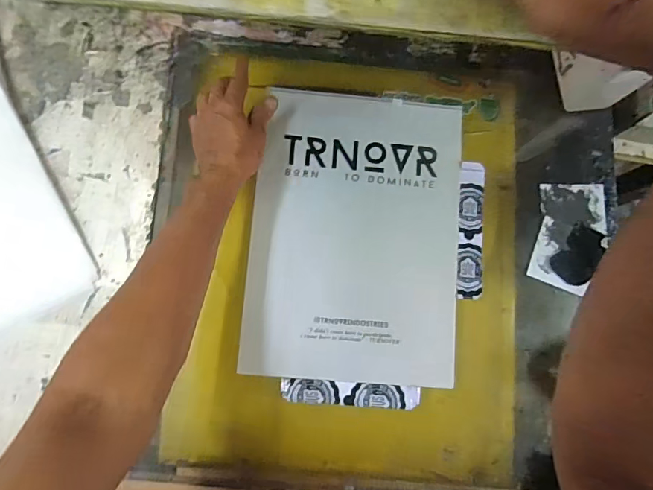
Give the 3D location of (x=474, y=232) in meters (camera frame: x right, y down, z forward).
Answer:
(0.181, -0.015, 0.547)

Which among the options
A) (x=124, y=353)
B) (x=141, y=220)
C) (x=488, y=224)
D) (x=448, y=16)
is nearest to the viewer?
(x=448, y=16)

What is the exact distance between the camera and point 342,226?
0.54 m

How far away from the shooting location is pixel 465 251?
0.54 metres

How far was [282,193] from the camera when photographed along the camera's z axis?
53.1 centimetres

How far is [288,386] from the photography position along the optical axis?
498 millimetres

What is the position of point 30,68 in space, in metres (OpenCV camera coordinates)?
(-0.357, -0.214, 0.527)

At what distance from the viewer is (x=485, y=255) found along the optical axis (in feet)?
1.92

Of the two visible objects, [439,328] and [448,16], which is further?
[439,328]

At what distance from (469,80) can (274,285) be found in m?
0.39

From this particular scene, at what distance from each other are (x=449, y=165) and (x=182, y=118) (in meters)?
0.34

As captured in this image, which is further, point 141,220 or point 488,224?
point 488,224

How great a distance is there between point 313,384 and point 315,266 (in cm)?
13.7

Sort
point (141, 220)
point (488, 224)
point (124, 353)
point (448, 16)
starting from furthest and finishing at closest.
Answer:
point (488, 224) > point (141, 220) > point (124, 353) > point (448, 16)

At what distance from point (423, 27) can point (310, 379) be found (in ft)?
1.43

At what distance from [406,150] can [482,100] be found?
154 millimetres

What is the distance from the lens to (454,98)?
2.042 ft

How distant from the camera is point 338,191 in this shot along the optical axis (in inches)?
21.39

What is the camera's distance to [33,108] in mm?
523

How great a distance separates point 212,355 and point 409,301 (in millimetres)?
249

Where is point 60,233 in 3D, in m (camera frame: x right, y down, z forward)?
(-0.345, -0.015, 0.563)

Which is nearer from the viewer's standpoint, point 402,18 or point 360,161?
point 402,18

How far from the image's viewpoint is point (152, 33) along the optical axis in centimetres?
55.2
